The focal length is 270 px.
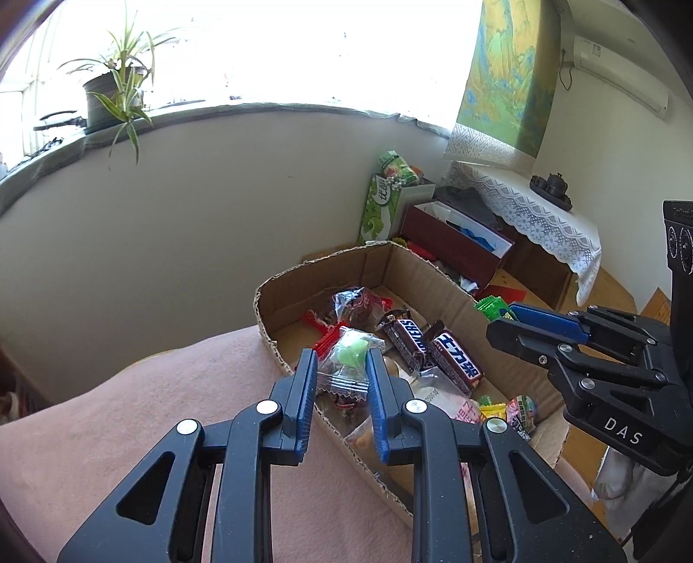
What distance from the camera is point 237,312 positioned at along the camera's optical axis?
739mm

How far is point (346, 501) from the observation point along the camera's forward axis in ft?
0.48

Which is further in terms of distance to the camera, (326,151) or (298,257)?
(298,257)

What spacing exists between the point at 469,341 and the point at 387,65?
1.78m

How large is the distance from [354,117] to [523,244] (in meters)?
1.03

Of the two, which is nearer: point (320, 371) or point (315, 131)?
point (320, 371)

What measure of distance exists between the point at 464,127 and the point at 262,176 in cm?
78.4

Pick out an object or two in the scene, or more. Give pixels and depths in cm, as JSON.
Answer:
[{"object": "cardboard box", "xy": [451, 299], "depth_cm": 25.1}, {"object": "green candy", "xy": [350, 360], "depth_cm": 13.0}, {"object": "pink blanket", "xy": [143, 416], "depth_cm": 15.8}]

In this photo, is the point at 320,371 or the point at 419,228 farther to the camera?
the point at 419,228

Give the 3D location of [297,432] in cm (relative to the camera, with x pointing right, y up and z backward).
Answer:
(-1.3, -4.4, -7.1)

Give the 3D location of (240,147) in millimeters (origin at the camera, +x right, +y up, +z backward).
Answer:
(-210, 291, -473)

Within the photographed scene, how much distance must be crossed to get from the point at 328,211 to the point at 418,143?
398 mm

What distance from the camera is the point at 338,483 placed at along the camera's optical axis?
15.6cm

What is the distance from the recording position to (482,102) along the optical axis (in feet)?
2.55

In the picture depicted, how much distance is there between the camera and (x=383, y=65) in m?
1.23

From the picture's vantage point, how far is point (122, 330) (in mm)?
497

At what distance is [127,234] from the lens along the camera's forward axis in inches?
15.95

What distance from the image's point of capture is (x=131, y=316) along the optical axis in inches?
19.63
